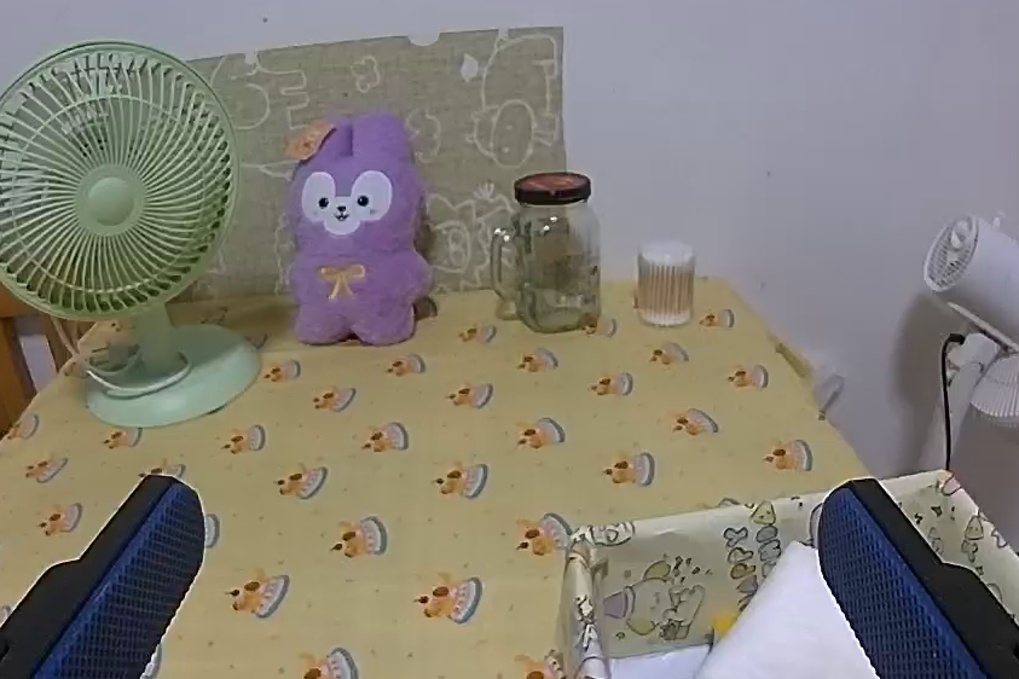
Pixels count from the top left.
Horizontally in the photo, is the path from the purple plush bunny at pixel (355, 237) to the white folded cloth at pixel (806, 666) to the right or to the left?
Right.

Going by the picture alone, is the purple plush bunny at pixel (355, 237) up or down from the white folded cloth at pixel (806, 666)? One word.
Up.

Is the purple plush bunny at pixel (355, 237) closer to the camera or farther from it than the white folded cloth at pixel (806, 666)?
Farther.

